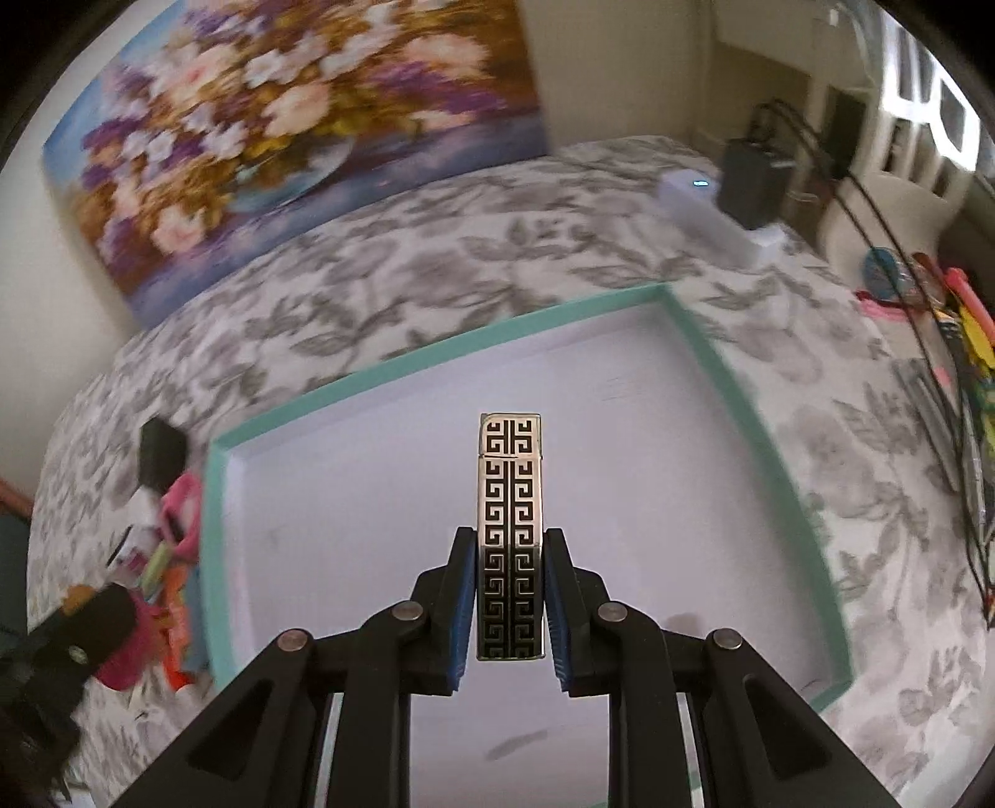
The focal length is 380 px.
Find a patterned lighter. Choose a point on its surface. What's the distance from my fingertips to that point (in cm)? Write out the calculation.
Where the fingertips would meet: pixel (507, 542), depth ≈ 12.9 cm
Patterned lighter: pixel (509, 481), depth ≈ 11.9 cm
Forward = object depth - fingertip depth = 11.9 - 12.9 = -1.0 cm
Right of the fingertips ≈ 0.1 cm
Down from the fingertips ≈ -2.3 cm
Total distance = sqrt(forward^2 + right^2 + down^2) = sqrt((-1.0)^2 + 0.1^2 + (-2.3)^2) = 2.5 cm
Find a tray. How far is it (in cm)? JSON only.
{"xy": [343, 492], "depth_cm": 19.5}
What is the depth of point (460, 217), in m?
0.300
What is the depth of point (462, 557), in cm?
9.9
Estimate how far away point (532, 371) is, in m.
0.209
